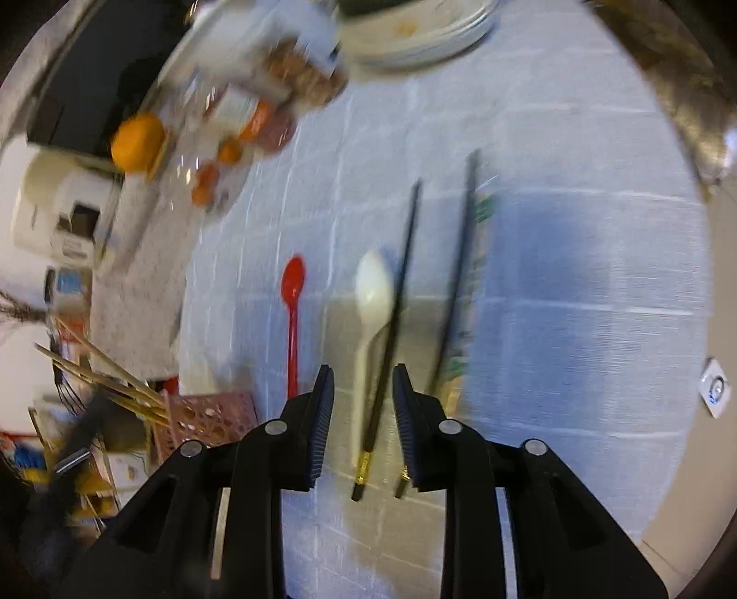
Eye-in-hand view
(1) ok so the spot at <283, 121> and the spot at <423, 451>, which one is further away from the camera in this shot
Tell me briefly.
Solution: I'd go with the spot at <283, 121>.
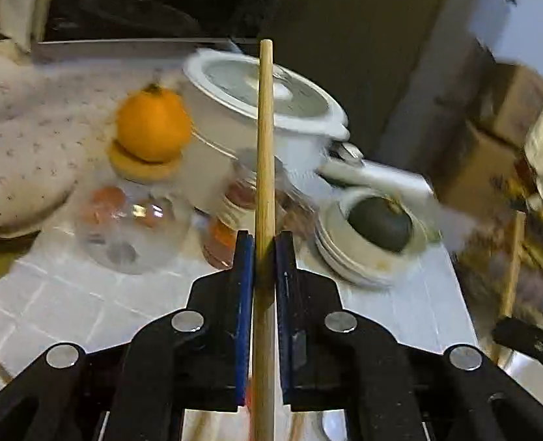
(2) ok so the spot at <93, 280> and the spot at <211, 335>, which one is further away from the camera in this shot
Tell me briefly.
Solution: I'd go with the spot at <93, 280>.
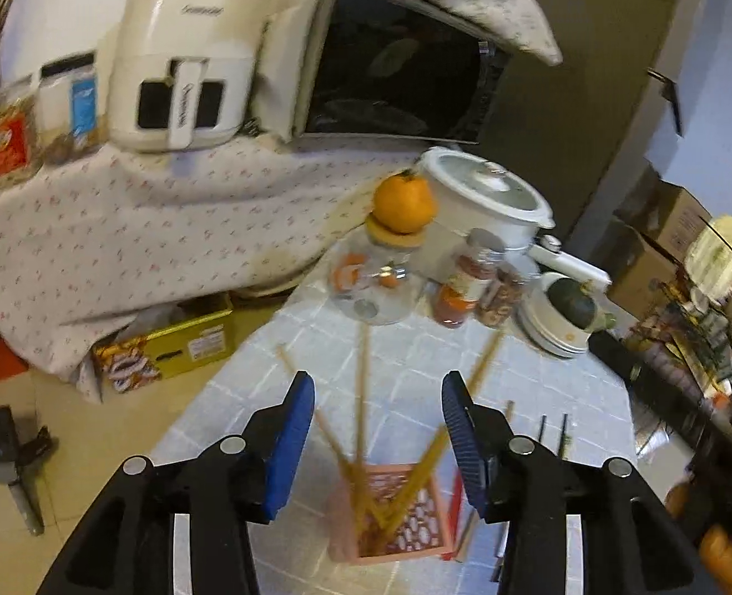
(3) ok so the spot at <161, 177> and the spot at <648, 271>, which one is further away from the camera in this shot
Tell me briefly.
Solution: I'd go with the spot at <648, 271>.
